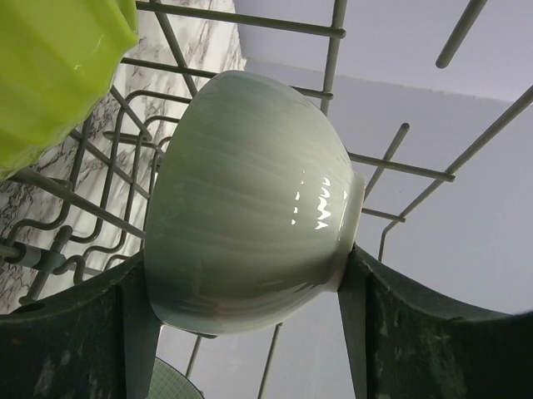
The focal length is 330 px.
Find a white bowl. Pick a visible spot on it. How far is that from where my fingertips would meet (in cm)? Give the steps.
Where the fingertips would meet: pixel (256, 244), depth ~ 14.9 cm
White bowl: pixel (254, 212), depth ~ 9.9 cm
Ahead = object depth - fingertip depth = 9.9 - 14.9 = -5.0 cm
Right of the fingertips ~ 0.1 cm
Down from the fingertips ~ -1.6 cm
Distance = sqrt(ahead**2 + right**2 + down**2) = sqrt((-5.0)**2 + 0.1**2 + (-1.6)**2) = 5.3 cm
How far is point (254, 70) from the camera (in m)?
0.632
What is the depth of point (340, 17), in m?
0.128
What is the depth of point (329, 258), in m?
0.114
